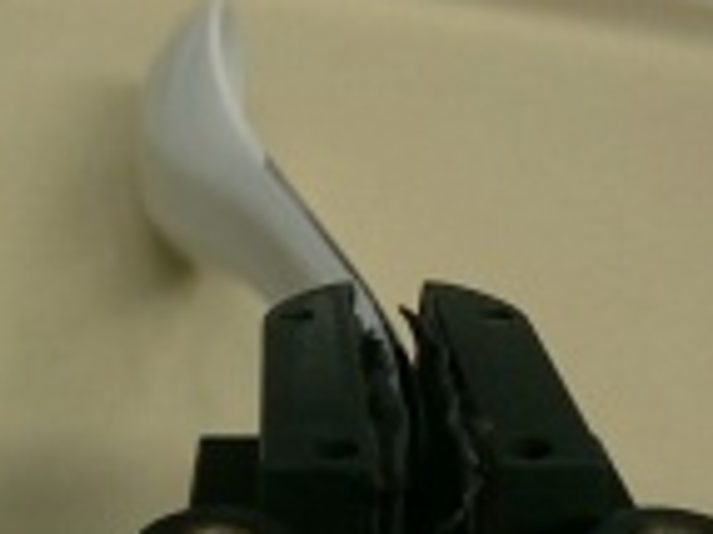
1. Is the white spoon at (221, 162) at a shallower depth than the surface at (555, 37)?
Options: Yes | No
Yes
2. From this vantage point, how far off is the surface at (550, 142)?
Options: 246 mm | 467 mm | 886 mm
246 mm
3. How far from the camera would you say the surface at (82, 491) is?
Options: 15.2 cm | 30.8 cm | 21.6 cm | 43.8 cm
15.2 cm
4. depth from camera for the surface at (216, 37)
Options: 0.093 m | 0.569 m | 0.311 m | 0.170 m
0.170 m
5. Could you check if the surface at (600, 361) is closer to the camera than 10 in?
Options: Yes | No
Yes
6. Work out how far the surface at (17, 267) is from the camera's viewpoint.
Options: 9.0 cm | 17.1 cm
17.1 cm
